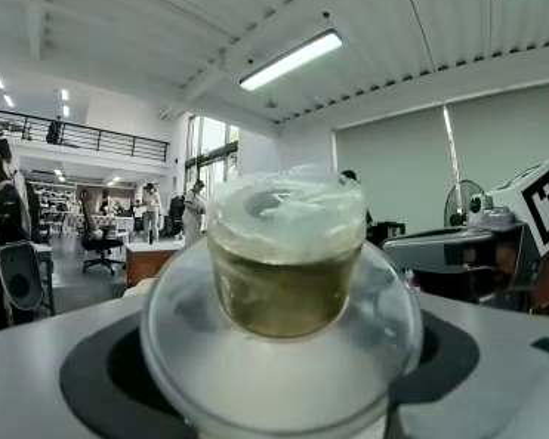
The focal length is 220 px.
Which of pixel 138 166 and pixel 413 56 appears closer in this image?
pixel 413 56

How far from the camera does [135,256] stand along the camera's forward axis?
7.357ft

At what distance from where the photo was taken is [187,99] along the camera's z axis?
2.69 metres

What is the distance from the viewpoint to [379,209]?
323.5 cm

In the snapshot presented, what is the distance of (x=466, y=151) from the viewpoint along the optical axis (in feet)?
7.59

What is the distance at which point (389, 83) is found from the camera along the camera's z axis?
2.60 m

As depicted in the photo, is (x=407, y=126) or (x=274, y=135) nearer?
(x=407, y=126)

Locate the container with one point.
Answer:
(286, 281)

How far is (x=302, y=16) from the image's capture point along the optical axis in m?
1.40

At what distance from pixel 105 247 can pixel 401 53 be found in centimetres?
462.1

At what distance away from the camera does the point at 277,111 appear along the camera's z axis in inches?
144.69

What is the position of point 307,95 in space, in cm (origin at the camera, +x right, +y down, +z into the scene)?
(50.5, -190.5, 307.1)

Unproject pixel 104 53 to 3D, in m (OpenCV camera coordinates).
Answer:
(-1.995, -1.804, 1.755)

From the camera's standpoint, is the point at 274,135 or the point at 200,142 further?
the point at 200,142

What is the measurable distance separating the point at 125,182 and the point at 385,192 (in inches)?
240.77

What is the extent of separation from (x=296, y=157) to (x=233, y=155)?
2.00m

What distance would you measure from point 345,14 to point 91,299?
3913 millimetres

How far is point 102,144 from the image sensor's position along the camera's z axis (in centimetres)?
476.6
